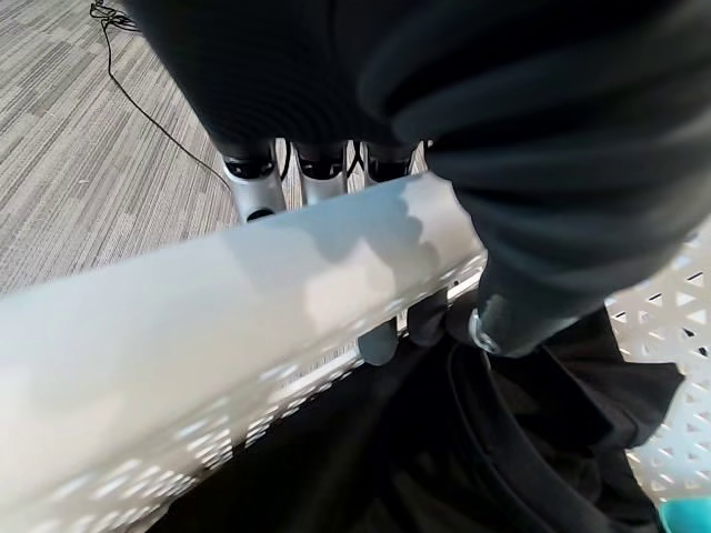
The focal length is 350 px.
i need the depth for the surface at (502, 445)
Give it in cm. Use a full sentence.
The camera is separated from the surface at (502, 445) by 15.9 cm.
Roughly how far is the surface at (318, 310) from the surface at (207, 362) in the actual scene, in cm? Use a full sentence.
distance from the surface at (318, 310) to the surface at (207, 362) is roughly 2.4 cm
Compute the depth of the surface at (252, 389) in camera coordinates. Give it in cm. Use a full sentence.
The distance between the lens and the surface at (252, 389) is 8.0 cm.
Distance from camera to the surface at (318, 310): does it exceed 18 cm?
No.
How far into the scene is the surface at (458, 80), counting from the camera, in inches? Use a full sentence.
The surface at (458, 80) has a depth from the camera of 1.9 in.
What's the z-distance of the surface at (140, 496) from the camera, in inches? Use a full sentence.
The distance between the lens and the surface at (140, 496) is 3.7 in.
